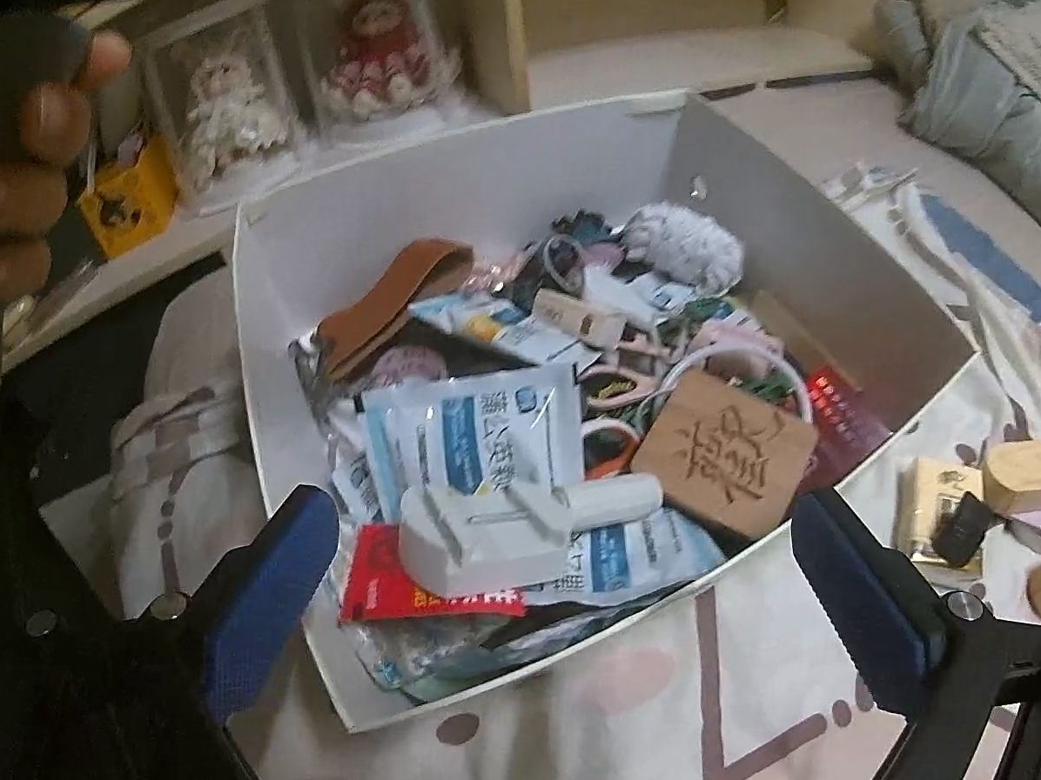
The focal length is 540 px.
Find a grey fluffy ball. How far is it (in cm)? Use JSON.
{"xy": [686, 243], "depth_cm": 33.4}
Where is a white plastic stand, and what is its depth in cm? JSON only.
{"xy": [494, 535], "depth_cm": 18.2}
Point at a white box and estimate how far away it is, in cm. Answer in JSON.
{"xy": [825, 226], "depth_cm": 28.0}
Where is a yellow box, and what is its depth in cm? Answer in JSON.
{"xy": [934, 513], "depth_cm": 23.8}
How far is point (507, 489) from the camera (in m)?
0.213
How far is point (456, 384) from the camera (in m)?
0.231
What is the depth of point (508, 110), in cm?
54.1
